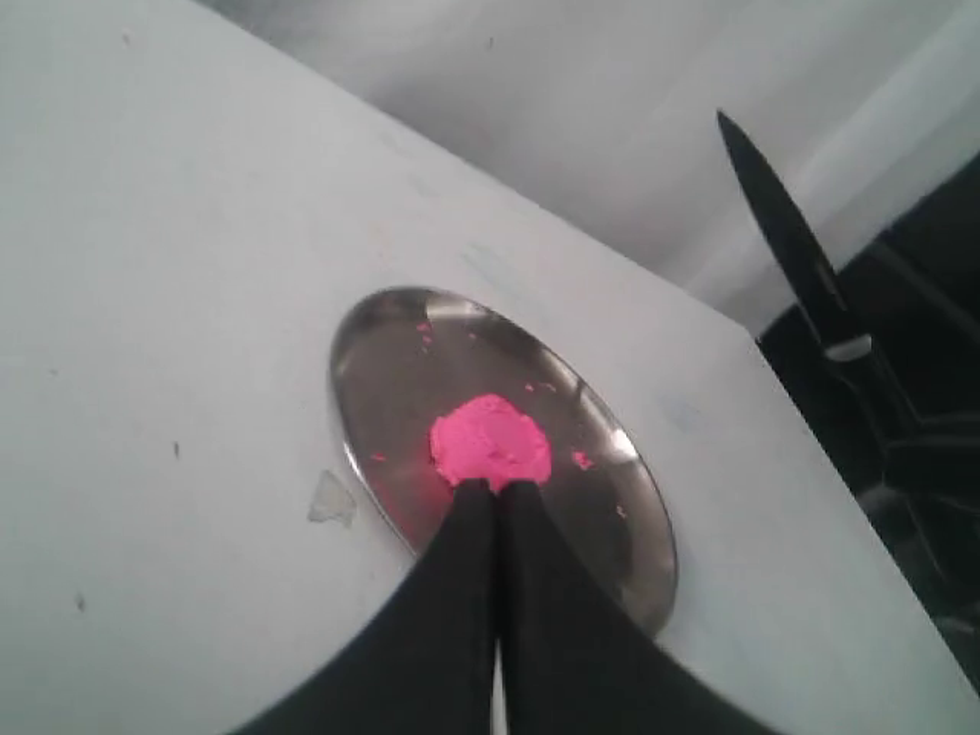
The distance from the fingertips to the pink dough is 280 mm.
